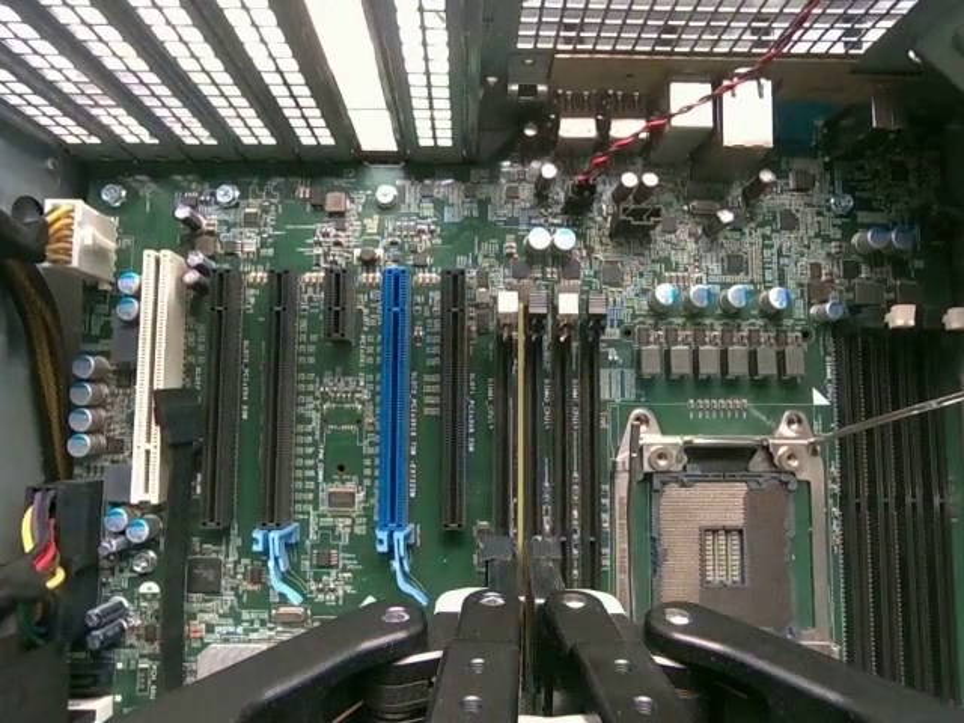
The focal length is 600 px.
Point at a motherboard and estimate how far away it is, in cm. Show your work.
Position in the image: (427, 354)
Edge pixels: (77, 442), (838, 412)
Apparent span = √((838 − 77)² + (442 − 412)²) = 762 px
Physical span ≈ 27.1 cm
Distance from the camera = focal length × physical span / apparent span = 600 × 27.1 / 762 = 21.3 cm
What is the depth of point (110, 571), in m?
0.206
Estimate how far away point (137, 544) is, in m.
0.207
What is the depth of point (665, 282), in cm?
21.9
